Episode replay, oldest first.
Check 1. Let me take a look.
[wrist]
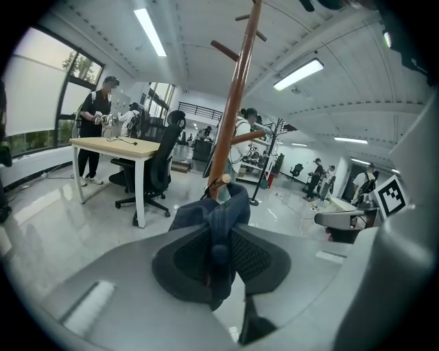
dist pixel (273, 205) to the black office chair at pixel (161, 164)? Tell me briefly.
Looks like 2.27 m.
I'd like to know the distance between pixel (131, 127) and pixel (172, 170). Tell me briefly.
approx 1.48 m
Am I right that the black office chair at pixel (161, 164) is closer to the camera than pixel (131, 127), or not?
yes
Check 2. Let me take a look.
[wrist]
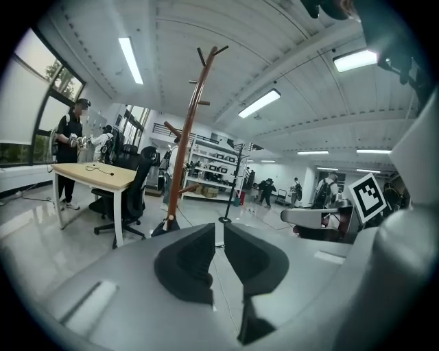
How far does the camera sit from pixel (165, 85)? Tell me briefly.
I'd estimate 1.99 m.
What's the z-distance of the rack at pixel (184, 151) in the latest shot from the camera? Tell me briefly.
I'd say 0.38 m.
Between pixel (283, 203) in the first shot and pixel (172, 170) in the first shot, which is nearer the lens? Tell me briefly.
The nearer one is pixel (283, 203) in the first shot.
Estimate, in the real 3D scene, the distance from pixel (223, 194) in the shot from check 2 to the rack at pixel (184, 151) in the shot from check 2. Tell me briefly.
~3.62 m
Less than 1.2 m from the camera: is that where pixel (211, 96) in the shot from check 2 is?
no
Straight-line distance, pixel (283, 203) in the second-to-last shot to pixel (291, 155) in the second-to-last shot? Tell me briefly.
Roughly 4.50 m in a straight line.
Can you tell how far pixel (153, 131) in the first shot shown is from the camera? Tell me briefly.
I'd estimate 1.52 m.
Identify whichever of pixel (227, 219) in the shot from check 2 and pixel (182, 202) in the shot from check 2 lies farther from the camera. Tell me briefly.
Probably pixel (182, 202) in the shot from check 2.
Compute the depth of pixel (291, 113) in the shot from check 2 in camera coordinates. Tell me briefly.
Depth: 2.08 m.
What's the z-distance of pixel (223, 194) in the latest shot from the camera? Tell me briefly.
About 3.88 m.
